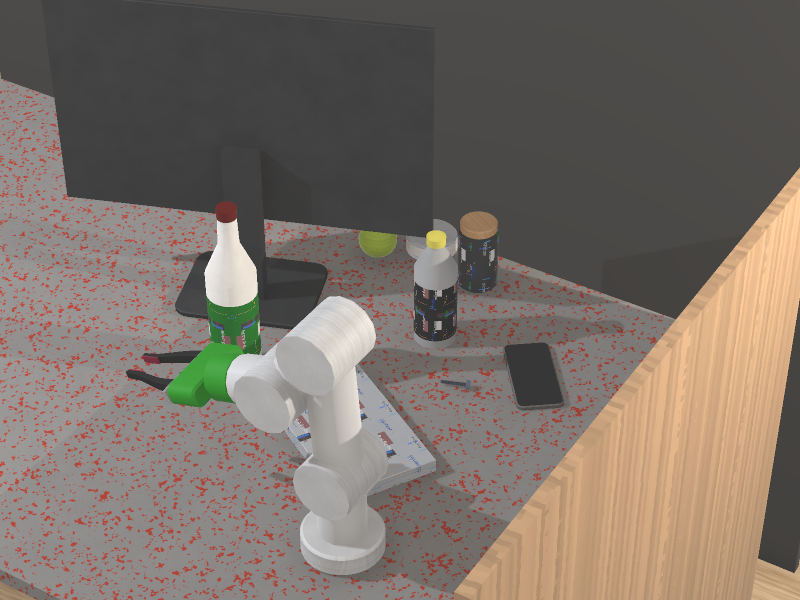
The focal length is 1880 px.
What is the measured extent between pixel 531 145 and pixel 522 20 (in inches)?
9.43

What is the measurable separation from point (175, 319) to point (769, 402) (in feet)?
3.061

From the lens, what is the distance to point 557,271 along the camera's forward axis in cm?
339.3

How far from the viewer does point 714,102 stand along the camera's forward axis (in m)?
3.015

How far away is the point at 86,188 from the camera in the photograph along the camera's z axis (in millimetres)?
2960

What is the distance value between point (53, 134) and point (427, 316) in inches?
35.80

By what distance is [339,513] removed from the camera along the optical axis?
2.455m

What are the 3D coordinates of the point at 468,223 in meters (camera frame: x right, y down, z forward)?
(0.108, -0.121, 2.963)

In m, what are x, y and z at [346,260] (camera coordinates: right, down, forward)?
(-0.088, -0.065, 3.092)

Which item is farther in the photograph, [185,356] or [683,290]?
[683,290]

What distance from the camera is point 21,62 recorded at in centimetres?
389.1

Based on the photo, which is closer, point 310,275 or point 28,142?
point 310,275

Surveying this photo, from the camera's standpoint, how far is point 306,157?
2840 mm

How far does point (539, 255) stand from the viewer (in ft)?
11.140

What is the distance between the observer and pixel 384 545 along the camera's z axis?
2.551 meters

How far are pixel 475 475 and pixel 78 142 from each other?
0.813m

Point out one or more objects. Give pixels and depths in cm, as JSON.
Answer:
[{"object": "phone", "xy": [533, 376], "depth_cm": 284.3}]

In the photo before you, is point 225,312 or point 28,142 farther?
point 28,142
